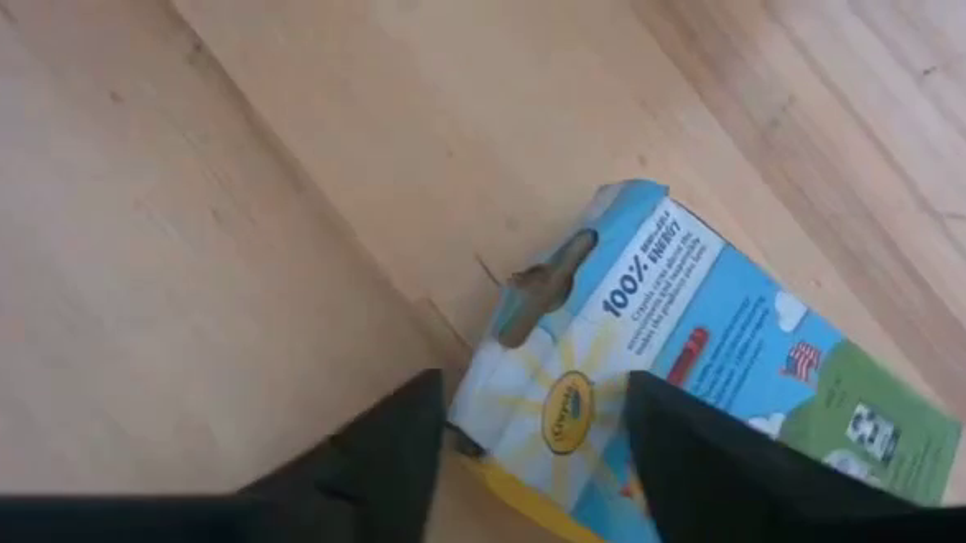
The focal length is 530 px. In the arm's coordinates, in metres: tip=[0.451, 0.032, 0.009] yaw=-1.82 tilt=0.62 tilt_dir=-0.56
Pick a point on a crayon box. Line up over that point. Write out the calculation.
Crayon box: at (680, 352)
Where the gripper would land: (545, 390)
Gap right in the picture ≈ 0.028 m
Gap up in the picture ≈ 0.008 m
Picture right, in the arm's axes = (cos(yaw), sin(yaw)) = (cos(-1.82), sin(-1.82)) = (-0.247, -0.969)
Picture up, in the arm's axes = (-sin(yaw), cos(yaw)) = (0.969, -0.247)
Move = gap right × picture right + gap up × picture up = 0.028 × (-0.247, -0.969) + 0.008 × (0.969, -0.247) = (0.001, -0.029) m
New position = tip + move = (0.451, 0.032) + (0.001, -0.029) = (0.452, 0.003) m
Distance to move = √(0.001² + (-0.029)²) = 0.029 m
Lined up already (within 0.02 m)? 0.029 ≥ 0.02, so no
